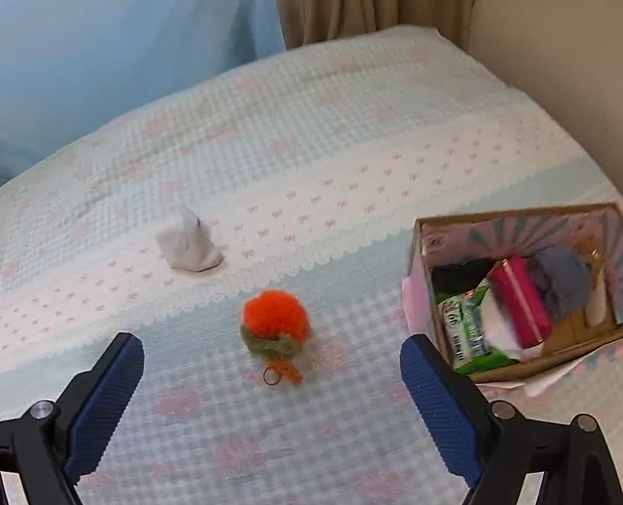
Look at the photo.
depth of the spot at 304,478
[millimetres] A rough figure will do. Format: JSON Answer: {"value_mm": 298}
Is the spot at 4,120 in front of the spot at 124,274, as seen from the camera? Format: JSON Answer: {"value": false}
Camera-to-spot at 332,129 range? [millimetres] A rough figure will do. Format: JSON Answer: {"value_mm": 562}
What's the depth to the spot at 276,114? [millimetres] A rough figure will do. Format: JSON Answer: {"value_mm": 595}
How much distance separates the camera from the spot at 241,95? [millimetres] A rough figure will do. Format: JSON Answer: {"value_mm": 613}
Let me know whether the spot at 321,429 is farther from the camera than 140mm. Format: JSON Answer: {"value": true}
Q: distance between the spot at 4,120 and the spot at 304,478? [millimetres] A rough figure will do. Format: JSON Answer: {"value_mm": 1145}
